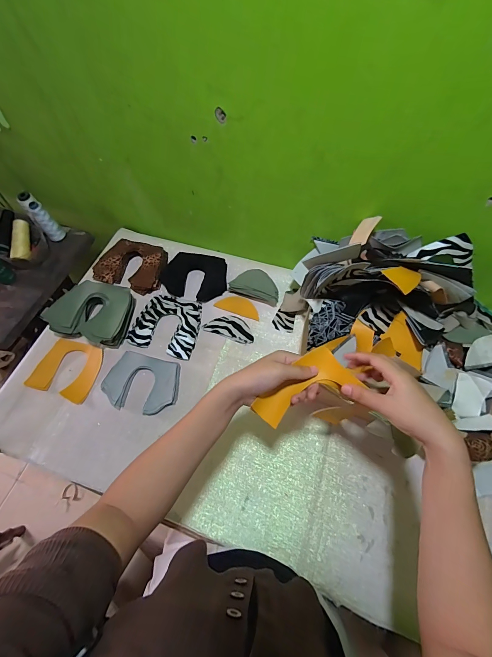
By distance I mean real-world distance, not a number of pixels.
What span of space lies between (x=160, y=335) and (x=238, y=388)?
0.37 meters

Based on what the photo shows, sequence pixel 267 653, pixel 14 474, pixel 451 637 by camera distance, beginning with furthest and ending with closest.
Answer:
pixel 14 474 > pixel 451 637 > pixel 267 653

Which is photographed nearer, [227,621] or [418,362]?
[227,621]

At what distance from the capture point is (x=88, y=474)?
0.56 meters

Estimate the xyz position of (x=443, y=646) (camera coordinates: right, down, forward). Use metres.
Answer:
(0.178, 0.287, 0.270)

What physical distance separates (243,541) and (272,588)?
7.48 inches

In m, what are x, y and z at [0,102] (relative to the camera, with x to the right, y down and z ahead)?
(-0.530, -0.488, 0.645)

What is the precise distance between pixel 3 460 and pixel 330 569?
138.0 centimetres

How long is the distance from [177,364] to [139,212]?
427 millimetres

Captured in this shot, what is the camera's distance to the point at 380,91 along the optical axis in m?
0.41

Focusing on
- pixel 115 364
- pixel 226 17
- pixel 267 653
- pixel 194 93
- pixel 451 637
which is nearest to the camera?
pixel 267 653

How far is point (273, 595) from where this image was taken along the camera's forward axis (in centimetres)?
30.6

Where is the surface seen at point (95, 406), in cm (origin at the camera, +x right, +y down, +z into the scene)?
(-31.4, 16.2, 62.0)

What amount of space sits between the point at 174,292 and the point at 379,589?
0.68m

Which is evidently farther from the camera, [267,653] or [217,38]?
[217,38]

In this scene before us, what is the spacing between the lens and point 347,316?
560 millimetres

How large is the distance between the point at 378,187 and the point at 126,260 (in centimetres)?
60.8

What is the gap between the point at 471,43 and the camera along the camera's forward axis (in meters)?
0.34

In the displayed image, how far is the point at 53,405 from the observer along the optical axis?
2.053 ft

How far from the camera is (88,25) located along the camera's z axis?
17.92 inches

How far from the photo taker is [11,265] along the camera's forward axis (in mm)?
777

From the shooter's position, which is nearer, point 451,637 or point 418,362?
point 451,637

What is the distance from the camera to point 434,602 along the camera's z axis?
0.29 metres
